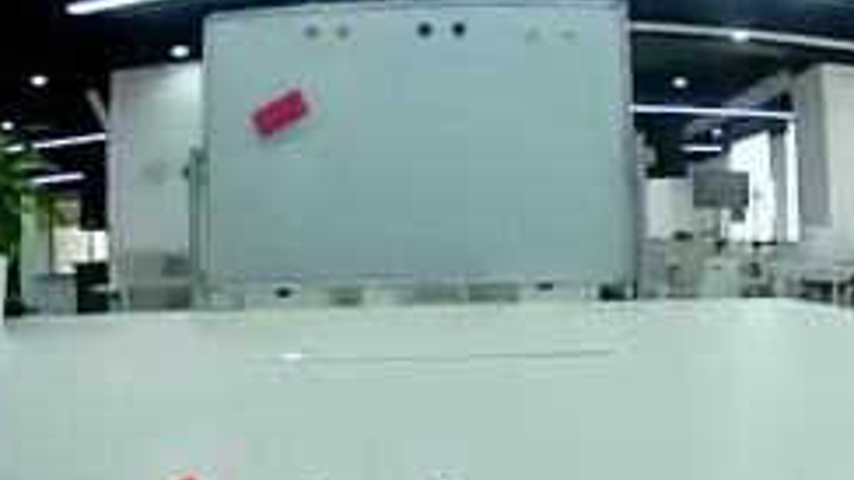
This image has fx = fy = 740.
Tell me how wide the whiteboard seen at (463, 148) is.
Looks like 0.58 m.
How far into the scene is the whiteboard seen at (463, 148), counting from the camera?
1.44 m from the camera.
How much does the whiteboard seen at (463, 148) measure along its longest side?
Around 0.89 m, longest side.
